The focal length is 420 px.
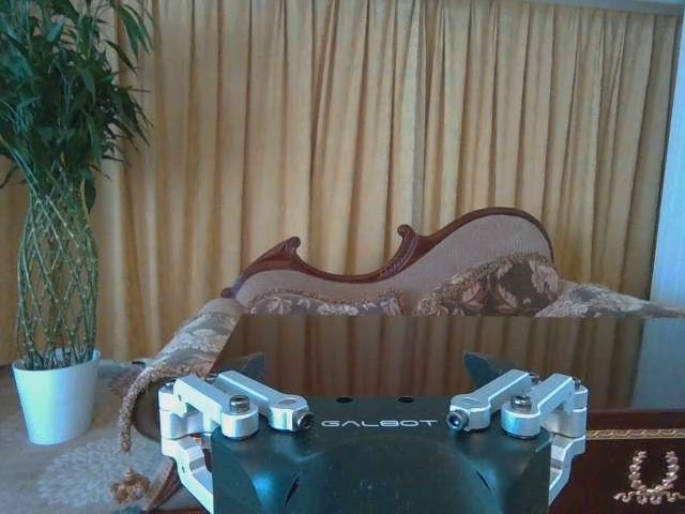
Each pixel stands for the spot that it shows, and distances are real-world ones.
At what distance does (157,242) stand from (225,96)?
93.3cm

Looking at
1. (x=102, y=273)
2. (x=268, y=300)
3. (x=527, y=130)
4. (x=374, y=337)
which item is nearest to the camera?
(x=374, y=337)

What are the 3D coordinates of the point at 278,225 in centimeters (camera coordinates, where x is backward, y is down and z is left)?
(-257.6, -22.8, 40.2)

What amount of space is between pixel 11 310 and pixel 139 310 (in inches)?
27.66

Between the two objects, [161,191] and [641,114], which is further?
[641,114]

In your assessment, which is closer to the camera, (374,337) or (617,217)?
(374,337)

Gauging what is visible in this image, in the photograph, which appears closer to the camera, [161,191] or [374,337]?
[374,337]

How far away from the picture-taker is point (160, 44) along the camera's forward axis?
2.35 meters

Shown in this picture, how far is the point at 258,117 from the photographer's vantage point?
2.47 meters

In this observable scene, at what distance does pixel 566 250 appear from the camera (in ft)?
9.31

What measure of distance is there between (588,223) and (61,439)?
3.16 metres

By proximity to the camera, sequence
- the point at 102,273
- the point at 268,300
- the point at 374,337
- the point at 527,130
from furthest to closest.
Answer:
the point at 527,130 > the point at 102,273 > the point at 268,300 > the point at 374,337

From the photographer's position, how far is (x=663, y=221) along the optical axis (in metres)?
2.37

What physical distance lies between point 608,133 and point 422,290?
1.85 metres

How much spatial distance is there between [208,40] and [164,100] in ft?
1.39

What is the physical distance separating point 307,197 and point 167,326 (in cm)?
114.5

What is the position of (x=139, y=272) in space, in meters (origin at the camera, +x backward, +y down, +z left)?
(-2.479, 0.058, 1.212)

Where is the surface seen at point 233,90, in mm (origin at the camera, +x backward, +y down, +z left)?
(-2432, -999, 643)

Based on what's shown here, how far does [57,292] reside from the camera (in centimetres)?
192.5

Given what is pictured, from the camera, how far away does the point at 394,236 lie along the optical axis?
253.5 centimetres

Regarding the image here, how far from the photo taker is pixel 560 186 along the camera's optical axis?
277.8 cm

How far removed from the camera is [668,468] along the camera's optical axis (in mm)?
552

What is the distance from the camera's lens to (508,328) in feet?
2.83
